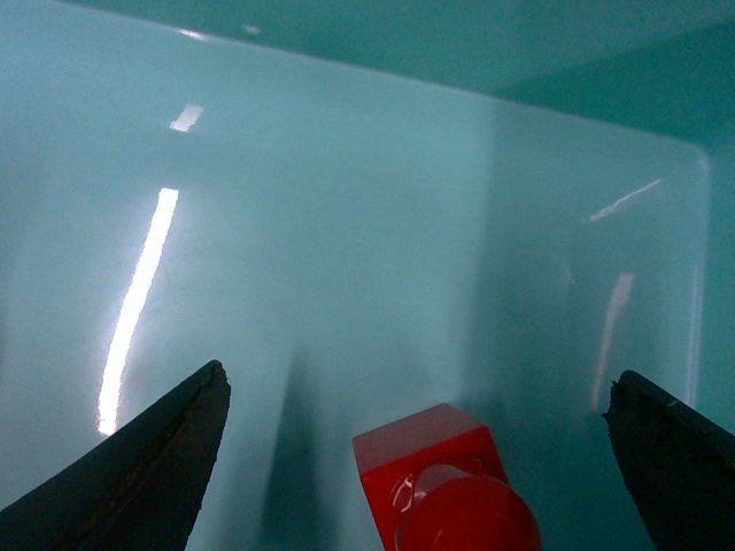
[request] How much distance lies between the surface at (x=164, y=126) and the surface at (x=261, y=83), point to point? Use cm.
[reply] Around 3 centimeters.
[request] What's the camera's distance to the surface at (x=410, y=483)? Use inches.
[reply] Around 4 inches.
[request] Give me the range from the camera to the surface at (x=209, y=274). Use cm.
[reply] Around 13 centimeters.
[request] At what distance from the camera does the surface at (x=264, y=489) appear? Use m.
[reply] Around 0.13 meters.
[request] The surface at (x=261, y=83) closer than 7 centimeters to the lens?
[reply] No.
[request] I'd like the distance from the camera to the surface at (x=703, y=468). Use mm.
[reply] Around 74 millimeters.
